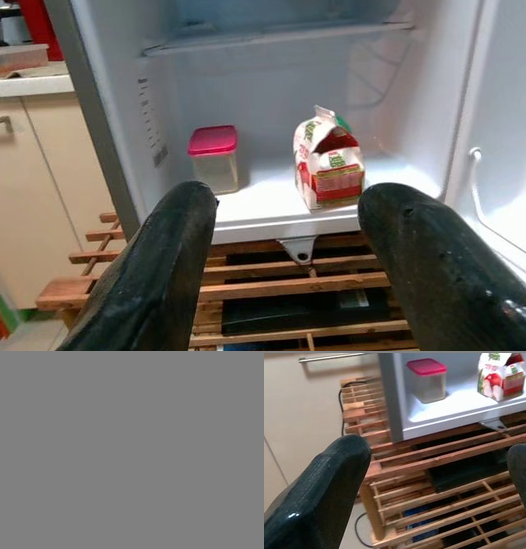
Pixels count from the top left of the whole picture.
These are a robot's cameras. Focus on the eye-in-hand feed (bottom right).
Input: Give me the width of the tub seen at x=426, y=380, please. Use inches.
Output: 2.9
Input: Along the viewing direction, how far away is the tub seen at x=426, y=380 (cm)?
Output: 43.2
